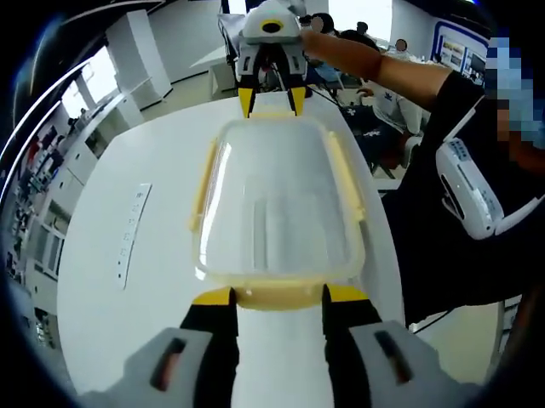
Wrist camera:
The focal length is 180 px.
Q1. closest to cam between the spot at column 174, row 78 and the spot at column 369, row 291? Answer in a sentence.
A1. The spot at column 369, row 291 is nearer the lens.

Q2. I'm trying to figure out if the spot at column 138, row 245 or the spot at column 278, row 195 is closer to the camera. Which? Tell me briefly.
A2. Going with the spot at column 278, row 195.

Q3. Which sits further from the lens, the spot at column 330, row 191 or the spot at column 281, row 115? Answer in a sentence.
A3. The spot at column 281, row 115 is farther.

Q4. Is the spot at column 220, row 185 less than 4 in away from where the picture was taken?
A4. No

Q5. How far would I have to move to get from the spot at column 220, row 185 to the spot at column 174, row 78 in a straight line (inches)? Tell me briefly.
A5. Just about 202.1 in.

Q6. For the log: distance between the spot at column 278, row 195 and the spot at column 281, row 115 (inches)? Tell me briefly.
A6. Around 4.4 in.

